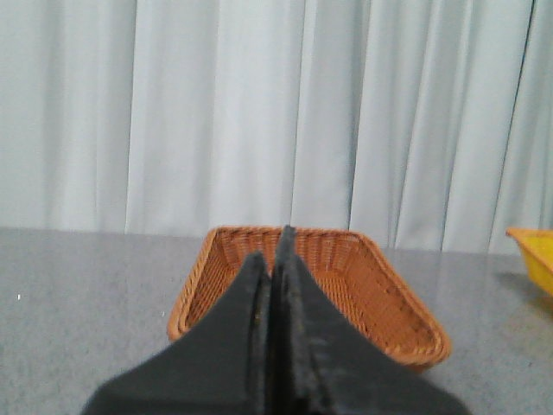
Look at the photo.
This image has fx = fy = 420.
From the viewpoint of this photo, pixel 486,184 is 82 centimetres away.
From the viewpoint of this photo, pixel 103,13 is 75 centimetres away.
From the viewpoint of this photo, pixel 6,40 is 75 centimetres away.
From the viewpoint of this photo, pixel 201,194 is 81 centimetres away.
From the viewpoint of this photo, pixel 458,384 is 41 centimetres away.
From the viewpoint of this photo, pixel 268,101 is 78 centimetres away.
